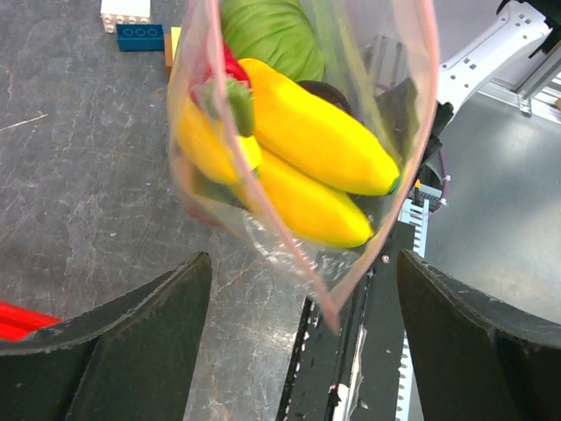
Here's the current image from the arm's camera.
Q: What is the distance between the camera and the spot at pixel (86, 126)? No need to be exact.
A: 0.49 meters
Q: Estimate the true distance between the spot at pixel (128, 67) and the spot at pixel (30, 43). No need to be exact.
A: 0.13 meters
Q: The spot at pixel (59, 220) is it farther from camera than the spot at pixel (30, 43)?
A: no
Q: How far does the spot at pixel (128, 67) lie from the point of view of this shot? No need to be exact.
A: 0.54 meters
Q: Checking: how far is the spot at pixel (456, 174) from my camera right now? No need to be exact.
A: 0.55 meters
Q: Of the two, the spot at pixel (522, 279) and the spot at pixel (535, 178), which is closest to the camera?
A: the spot at pixel (522, 279)
